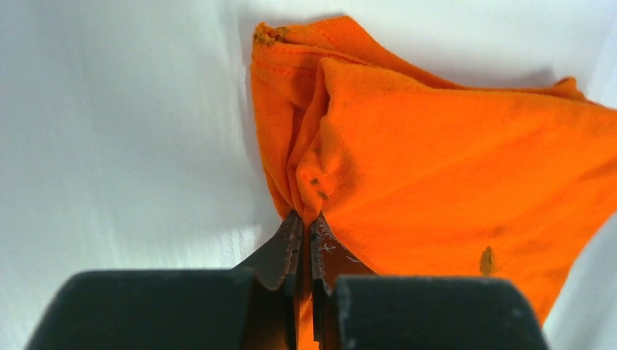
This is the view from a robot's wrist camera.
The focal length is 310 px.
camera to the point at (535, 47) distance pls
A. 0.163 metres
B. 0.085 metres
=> A
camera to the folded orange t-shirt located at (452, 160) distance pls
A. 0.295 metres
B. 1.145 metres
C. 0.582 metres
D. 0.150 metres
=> D
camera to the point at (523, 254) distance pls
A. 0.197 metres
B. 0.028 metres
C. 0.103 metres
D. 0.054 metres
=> A
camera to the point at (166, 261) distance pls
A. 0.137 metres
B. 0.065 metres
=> A
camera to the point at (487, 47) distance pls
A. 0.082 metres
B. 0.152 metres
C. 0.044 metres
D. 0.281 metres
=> B
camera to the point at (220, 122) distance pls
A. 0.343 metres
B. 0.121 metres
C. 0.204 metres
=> B
